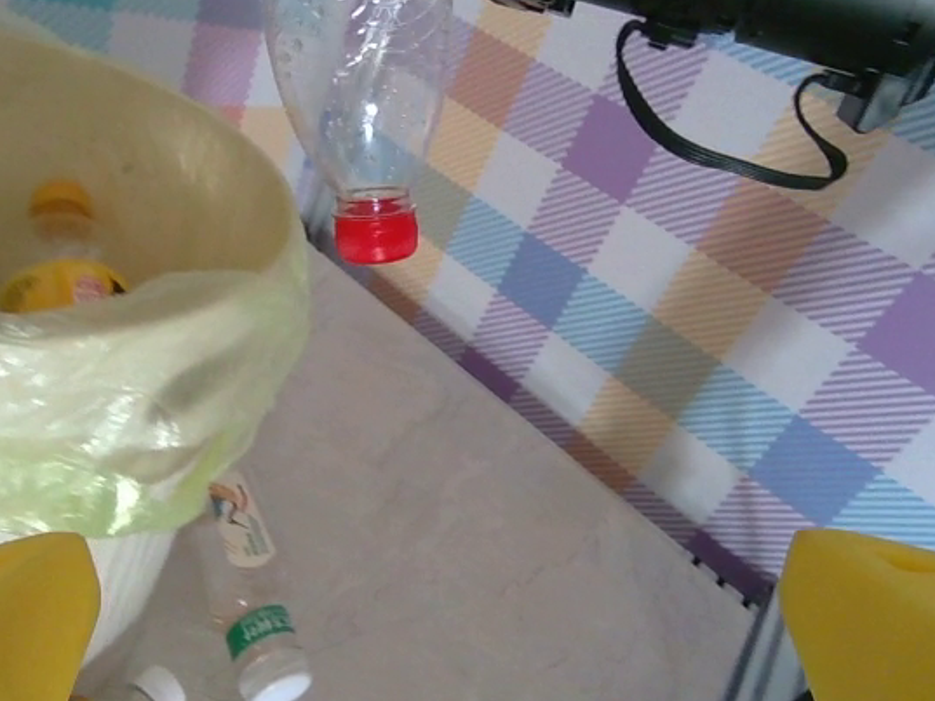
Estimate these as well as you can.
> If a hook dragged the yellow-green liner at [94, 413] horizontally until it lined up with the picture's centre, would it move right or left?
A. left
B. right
B.
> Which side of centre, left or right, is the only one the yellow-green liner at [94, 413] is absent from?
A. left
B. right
B.
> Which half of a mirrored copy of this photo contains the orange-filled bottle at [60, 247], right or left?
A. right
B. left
A.
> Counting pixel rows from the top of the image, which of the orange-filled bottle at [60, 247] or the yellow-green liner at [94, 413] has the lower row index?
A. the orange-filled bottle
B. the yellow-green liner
A.
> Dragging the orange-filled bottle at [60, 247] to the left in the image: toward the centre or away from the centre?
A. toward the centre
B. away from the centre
B.
